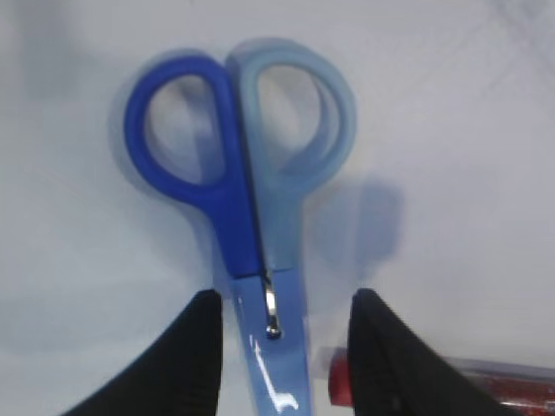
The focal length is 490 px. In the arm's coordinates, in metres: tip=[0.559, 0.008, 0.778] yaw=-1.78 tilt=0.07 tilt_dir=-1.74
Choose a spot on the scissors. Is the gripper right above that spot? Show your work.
Scissors: at (252, 206)
Going straight down, the gripper lands at: (284, 303)
Error right in the image: about -0.008 m
Error up in the image: about 0.028 m
Image right, in the arm's axes = (cos(yaw), sin(yaw)) = (cos(-1.78), sin(-1.78)) = (-0.208, -0.978)
Image up, in the arm's axes = (-sin(yaw), cos(yaw)) = (0.978, -0.208)
Move = error right * image right + error up * image up = -0.008 * (-0.208, -0.978) + 0.028 * (0.978, -0.208) = (0.029, 0.002) m
Goal = tip + move = (0.559, 0.008) + (0.029, 0.002) = (0.588, 0.010) m
Length of the move = sqrt(0.029^2 + 0.002^2) = 0.029 m
Lined up (within 0.02 m)? 0.029 >= 0.02, so no
